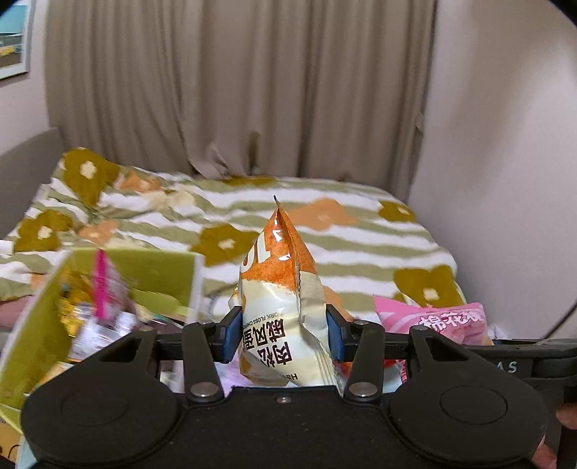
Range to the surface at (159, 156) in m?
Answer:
1.338 m.
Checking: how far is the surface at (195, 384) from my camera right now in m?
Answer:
0.062 m.
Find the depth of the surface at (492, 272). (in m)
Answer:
0.793 m.
